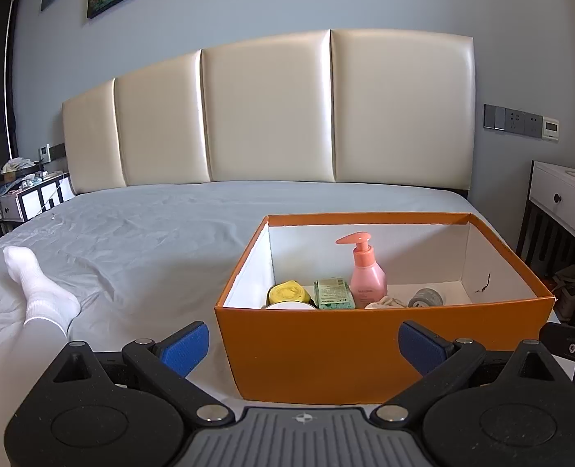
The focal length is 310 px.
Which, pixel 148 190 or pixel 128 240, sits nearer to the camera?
pixel 128 240

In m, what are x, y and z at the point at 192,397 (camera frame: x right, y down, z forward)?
(-0.024, 0.040, 0.065)

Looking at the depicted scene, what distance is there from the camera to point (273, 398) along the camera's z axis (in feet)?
0.870

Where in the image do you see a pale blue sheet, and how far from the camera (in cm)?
(146,239), 69.4 cm

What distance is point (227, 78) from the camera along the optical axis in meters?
0.973

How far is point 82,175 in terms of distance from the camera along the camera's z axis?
52.48 inches

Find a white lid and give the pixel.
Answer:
(291, 306)

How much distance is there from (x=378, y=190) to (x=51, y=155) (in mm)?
1950

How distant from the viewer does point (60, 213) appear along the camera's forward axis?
1057mm

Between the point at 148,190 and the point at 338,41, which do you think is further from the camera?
the point at 148,190

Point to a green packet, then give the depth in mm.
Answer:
[334, 293], 383 mm

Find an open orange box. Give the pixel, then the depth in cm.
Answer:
(343,346), 22.4 cm

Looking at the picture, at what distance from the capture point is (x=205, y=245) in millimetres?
636

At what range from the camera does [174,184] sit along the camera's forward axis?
3.933ft

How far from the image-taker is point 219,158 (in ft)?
3.617

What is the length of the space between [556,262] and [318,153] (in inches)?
42.94

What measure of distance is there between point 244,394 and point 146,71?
1.249 meters

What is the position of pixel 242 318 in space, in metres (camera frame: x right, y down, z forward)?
(-0.035, 0.065, 0.229)

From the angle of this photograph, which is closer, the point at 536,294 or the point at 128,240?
the point at 536,294

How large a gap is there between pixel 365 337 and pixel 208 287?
0.323 meters

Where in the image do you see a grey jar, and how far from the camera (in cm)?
(425, 297), 33.6 cm

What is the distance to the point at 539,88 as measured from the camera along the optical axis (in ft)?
2.398

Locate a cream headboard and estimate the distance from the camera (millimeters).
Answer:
[269, 108], 980 millimeters
